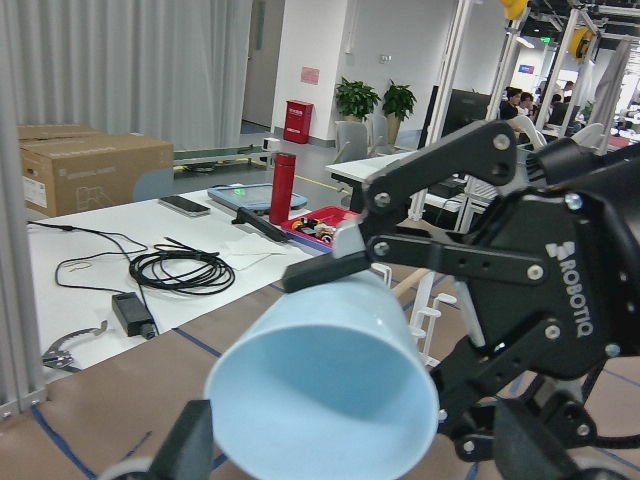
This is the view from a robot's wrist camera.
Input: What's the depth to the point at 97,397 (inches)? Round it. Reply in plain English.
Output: 23 in or so.
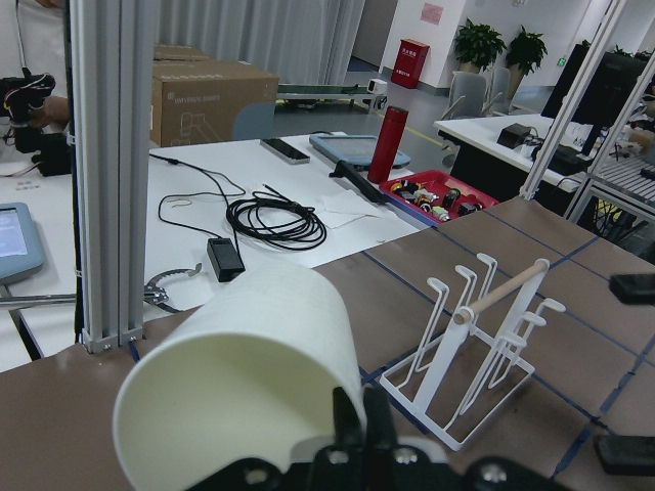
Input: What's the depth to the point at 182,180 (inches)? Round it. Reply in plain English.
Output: 46 in or so.
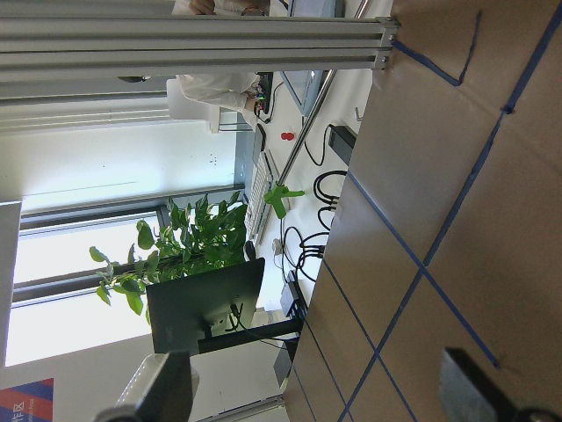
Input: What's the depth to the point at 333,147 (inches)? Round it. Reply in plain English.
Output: 35 in or so.
